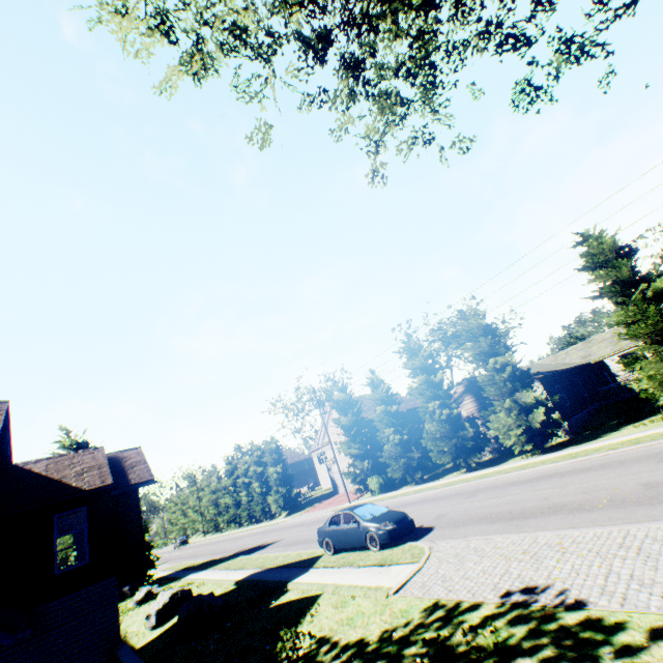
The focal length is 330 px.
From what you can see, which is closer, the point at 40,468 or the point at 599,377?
the point at 40,468

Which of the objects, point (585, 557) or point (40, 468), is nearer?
point (585, 557)

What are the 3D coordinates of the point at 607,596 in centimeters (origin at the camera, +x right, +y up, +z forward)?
(464, -445, 557)

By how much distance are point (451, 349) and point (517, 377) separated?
30909mm

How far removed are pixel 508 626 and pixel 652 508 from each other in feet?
17.7

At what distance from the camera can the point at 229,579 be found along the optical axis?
17.6 meters

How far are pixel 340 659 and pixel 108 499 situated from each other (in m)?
12.2

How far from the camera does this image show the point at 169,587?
73.5ft

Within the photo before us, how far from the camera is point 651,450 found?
13156 millimetres

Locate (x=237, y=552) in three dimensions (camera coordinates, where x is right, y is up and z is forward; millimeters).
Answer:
(-7808, -18421, 27609)

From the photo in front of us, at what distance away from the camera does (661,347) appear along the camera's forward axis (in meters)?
16.7

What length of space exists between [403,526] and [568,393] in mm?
21466

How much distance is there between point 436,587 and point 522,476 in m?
11.5

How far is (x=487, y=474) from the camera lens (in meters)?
20.2

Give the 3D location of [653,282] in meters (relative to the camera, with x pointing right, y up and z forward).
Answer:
(16.57, 2.54, 17.08)

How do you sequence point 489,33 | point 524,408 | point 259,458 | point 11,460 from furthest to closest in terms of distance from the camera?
point 259,458 → point 524,408 → point 11,460 → point 489,33

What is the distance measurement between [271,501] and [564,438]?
120ft

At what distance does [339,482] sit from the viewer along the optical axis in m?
43.9

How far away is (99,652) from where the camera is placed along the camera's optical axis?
39.1ft

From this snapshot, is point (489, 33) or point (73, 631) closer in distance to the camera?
point (489, 33)

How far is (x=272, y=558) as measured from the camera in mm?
18812

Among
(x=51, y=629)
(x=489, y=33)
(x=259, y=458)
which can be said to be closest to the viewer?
(x=489, y=33)

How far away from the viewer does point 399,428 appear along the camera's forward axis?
95.5 feet
